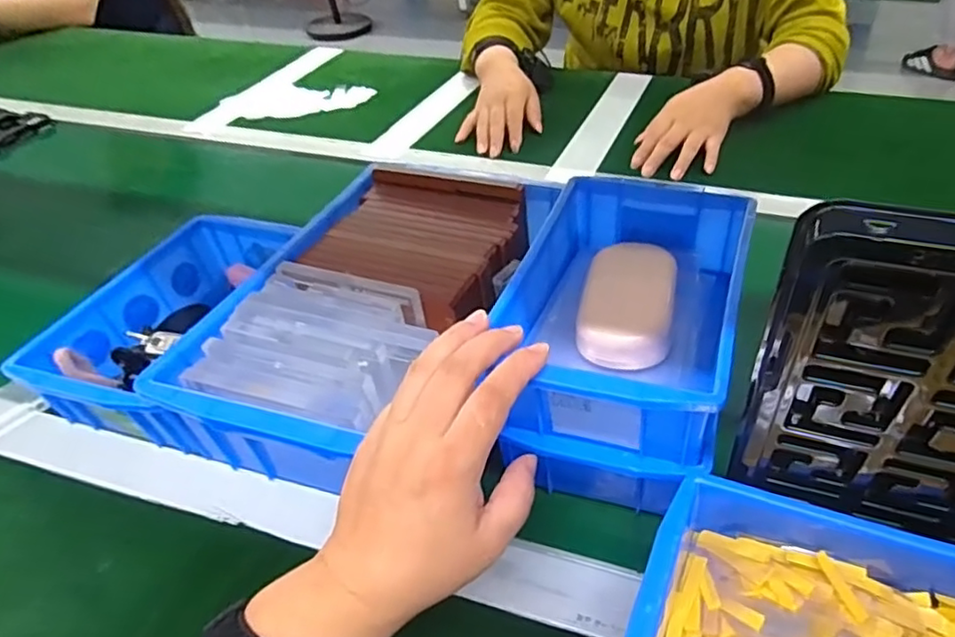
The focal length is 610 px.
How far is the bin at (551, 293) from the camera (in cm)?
38.3
